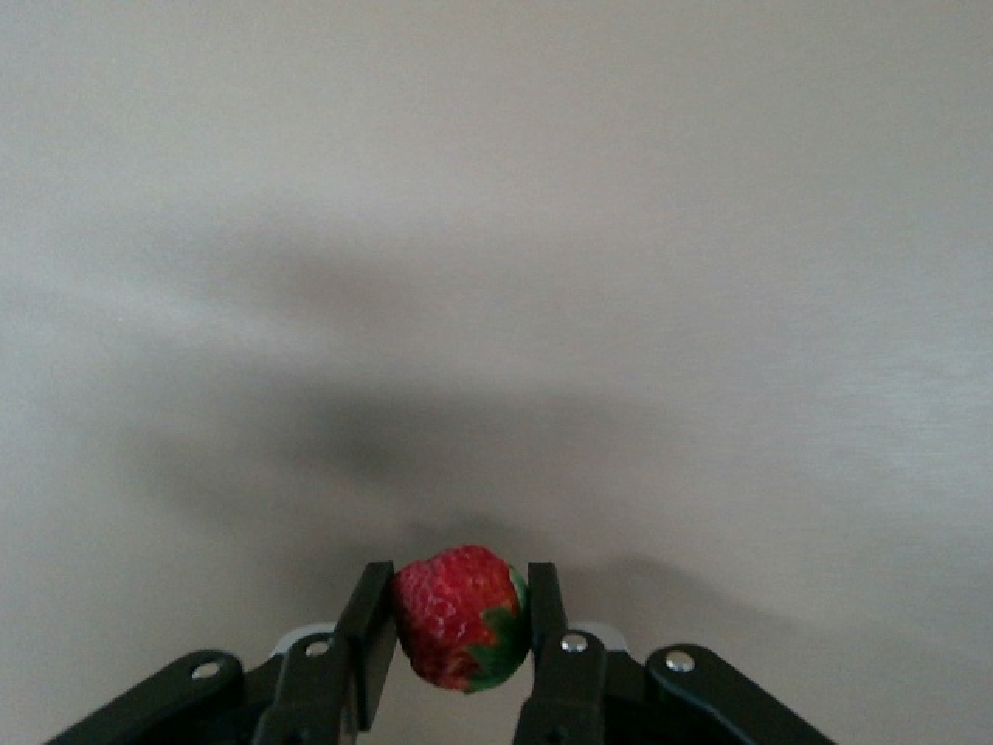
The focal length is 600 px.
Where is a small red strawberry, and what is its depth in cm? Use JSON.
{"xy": [460, 601], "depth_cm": 13.5}
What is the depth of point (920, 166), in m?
0.191
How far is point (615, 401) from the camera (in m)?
0.213
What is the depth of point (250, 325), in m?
0.259
